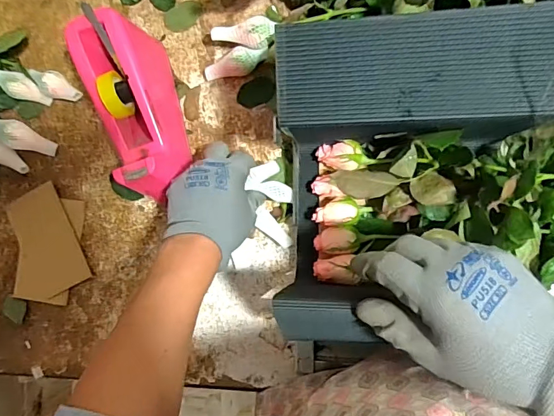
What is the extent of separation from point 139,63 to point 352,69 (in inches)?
9.81

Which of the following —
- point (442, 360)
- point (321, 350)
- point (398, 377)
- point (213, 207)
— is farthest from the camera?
point (321, 350)

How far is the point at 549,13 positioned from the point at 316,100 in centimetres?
16.4

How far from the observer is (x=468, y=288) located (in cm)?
26.8

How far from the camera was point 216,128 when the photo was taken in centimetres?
53.5

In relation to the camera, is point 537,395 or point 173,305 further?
point 173,305

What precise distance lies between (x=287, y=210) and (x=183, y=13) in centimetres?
28.0

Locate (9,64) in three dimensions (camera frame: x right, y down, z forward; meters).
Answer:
(-0.351, -0.188, 0.564)

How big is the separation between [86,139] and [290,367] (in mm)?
386

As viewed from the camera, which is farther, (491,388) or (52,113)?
(52,113)

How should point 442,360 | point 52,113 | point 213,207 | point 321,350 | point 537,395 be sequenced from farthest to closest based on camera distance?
point 52,113
point 321,350
point 213,207
point 442,360
point 537,395

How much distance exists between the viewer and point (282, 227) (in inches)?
20.16

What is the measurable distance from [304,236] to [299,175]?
0.227 feet

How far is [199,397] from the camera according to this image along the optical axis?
3.613ft

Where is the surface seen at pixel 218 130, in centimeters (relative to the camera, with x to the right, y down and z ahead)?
(-7.2, -9.5, 53.5)

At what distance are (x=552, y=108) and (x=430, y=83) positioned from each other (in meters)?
0.09

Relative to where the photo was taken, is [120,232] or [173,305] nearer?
[173,305]

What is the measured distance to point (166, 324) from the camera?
347 mm

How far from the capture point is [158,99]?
0.49 meters

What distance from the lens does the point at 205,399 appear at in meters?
1.10

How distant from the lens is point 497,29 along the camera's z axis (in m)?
0.31

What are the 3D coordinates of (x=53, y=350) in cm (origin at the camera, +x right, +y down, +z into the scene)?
(-29.1, 18.5, 55.0)

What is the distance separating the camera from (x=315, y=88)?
34.3 cm
